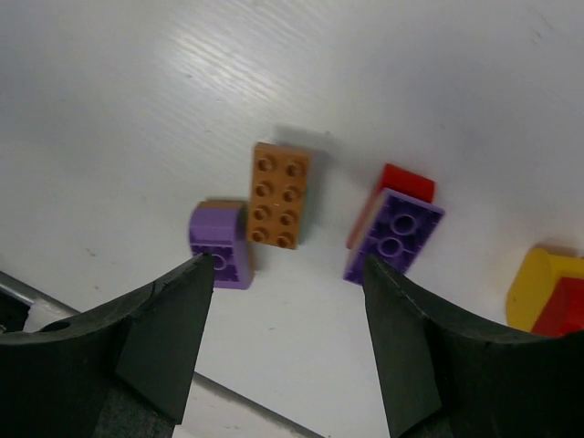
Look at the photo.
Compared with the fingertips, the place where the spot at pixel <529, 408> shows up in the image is lower.
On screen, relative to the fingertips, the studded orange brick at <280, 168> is higher.
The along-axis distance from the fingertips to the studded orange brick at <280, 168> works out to 7 cm.
